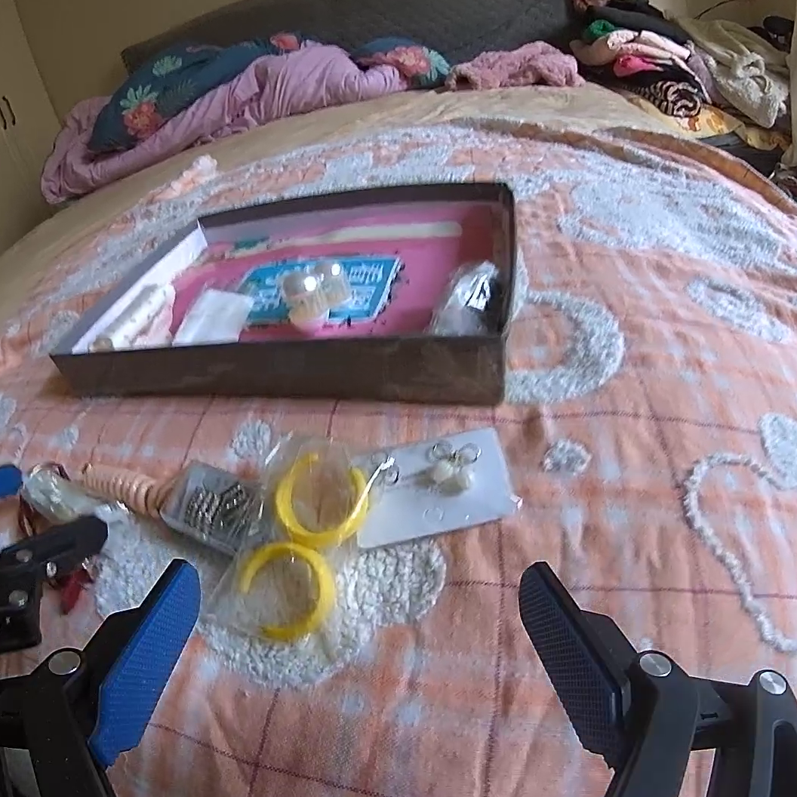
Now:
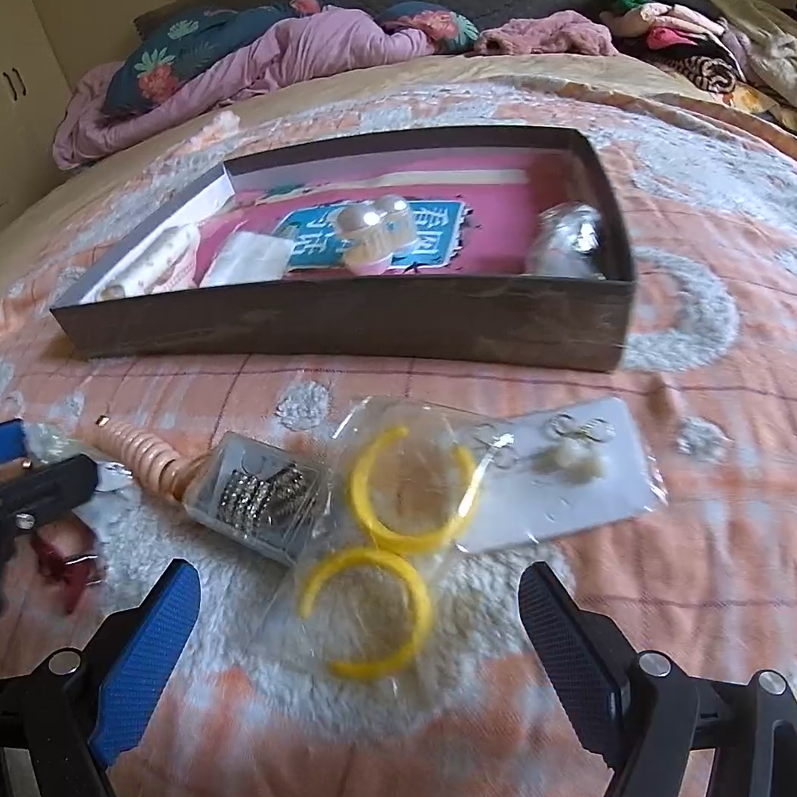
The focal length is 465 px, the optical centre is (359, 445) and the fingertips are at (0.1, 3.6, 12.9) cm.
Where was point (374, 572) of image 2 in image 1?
[292, 560]
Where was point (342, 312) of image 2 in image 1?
[281, 366]
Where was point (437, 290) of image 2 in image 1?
[351, 349]
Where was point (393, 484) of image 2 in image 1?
[312, 496]
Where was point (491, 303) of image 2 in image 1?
[392, 357]
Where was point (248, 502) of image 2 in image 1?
[206, 511]
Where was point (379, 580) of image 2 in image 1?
[296, 566]
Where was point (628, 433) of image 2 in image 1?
[497, 455]
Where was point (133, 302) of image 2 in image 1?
[119, 354]
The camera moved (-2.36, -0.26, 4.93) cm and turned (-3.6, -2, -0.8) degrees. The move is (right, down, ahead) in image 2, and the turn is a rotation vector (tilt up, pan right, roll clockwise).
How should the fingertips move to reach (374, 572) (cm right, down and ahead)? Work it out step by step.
Same point in image 1: (292, 560)
Lens distortion: small
With the camera's turn undone = (292, 560) rotated by (3.6, 2, 0.8) degrees = (308, 528)
Disparity in x = 308 - 374 = -66 px
Pixels from centre = 308 - 359 = -51 px
Depth = (focal length · move right - pixels from centre · move ahead) / disparity = (465 · (-2.36) - (-51) · 4.93) / (-66) = (-1097.4 - (-251.43)) / (-66) = -845.97 / (-66) = 12.8 cm
Right of the camera = (x - centre x) · depth / focal length = (374 - 359) · 12.8 / 465 = 0.4 cm
Down from the camera = (y - centre y) · depth / focal length = (572 - 445) · 12.8 / 465 = 3.5 cm
Offset = (right, down, depth) - fingertips = (0.4, 3.5, 12.8) - (0.1, 3.6, 12.9) = (0.3, -0.1, -0.1) cm
Between the fingers? yes
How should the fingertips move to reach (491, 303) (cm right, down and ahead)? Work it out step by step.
Same point in image 1: (392, 357)
Lens distortion: too large to triangulate
Depth ≈ 14.8 cm
Right of the camera ≈ 4.5 cm
Down from the camera ≈ -4.8 cm
Offset = (right, down, depth) - fingertips = (4.5, -4.8, 14.8) - (0.1, 3.6, 12.9) = (4.4, -8.4, 1.9) cm
Between the fingers? no
